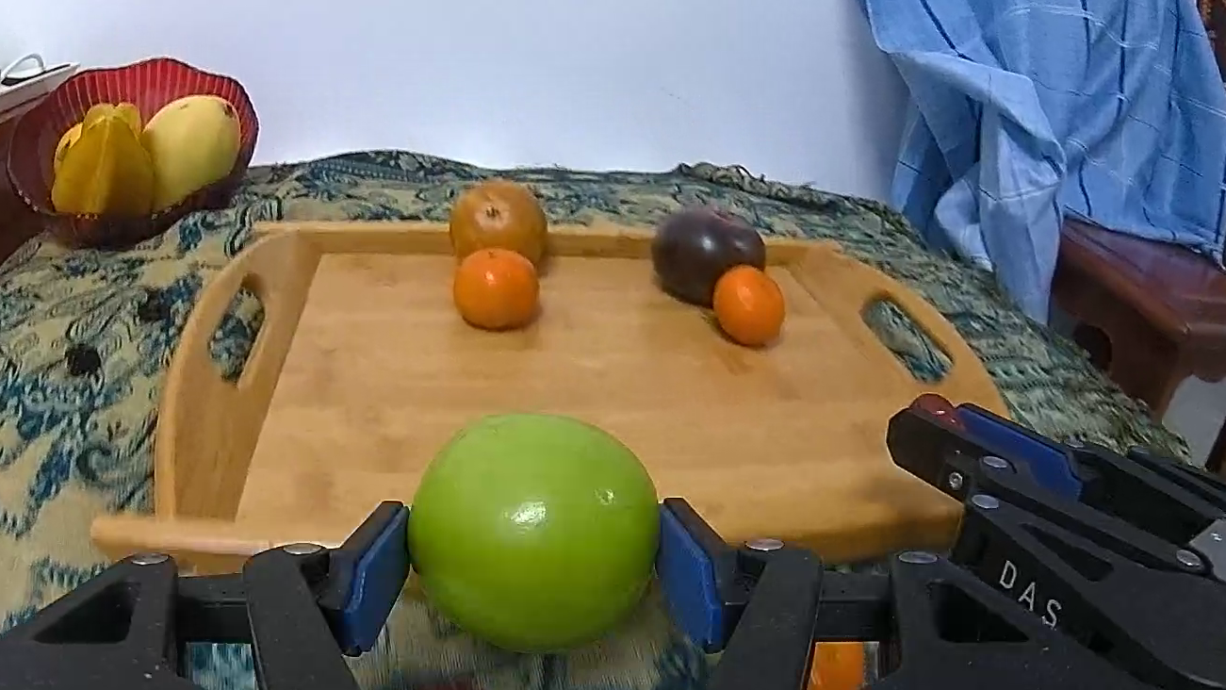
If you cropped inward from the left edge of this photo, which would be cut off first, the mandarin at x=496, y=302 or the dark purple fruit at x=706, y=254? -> The mandarin.
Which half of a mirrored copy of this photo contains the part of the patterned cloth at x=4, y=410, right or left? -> Right.
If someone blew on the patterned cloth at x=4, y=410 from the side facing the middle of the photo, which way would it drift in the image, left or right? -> Left.
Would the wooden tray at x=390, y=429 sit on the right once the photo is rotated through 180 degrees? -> Yes.
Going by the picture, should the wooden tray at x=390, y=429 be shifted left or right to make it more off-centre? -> Left.
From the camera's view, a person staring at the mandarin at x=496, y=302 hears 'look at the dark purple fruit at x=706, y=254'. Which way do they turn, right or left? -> Right.
